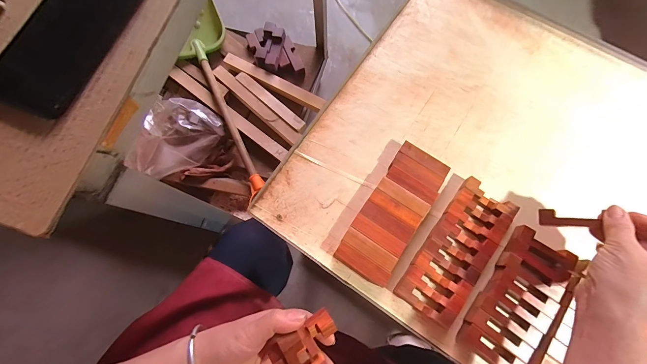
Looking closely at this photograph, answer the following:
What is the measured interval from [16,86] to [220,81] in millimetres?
681

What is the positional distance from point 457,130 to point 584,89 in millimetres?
224

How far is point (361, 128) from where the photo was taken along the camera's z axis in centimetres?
48.2

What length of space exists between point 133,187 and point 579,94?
26.38 inches

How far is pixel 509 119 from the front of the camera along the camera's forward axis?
0.48m

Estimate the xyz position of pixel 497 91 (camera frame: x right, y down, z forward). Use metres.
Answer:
(0.295, -0.153, 0.497)

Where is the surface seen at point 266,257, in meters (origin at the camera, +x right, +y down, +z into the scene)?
(-0.100, 0.133, 0.516)

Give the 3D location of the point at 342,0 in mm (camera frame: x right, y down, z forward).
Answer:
(82, -769, 1244)

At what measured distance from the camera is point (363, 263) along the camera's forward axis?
39.9cm

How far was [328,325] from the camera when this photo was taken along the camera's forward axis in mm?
341

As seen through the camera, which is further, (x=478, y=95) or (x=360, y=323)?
(x=360, y=323)

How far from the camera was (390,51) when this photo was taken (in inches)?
20.31

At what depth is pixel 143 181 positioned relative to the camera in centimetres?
33.3

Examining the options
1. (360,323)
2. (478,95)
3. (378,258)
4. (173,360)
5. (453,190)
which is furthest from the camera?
(360,323)

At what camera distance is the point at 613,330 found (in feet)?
0.89

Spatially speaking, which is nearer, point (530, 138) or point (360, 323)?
point (530, 138)

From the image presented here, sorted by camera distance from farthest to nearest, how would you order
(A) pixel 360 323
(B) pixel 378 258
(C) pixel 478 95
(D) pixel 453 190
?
(A) pixel 360 323
(C) pixel 478 95
(D) pixel 453 190
(B) pixel 378 258

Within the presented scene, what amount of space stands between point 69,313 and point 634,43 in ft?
8.43

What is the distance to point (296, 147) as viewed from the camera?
1.541 feet

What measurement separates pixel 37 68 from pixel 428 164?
0.48 m

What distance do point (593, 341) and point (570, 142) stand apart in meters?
0.34

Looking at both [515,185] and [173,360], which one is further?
[515,185]

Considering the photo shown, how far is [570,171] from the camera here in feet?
1.58
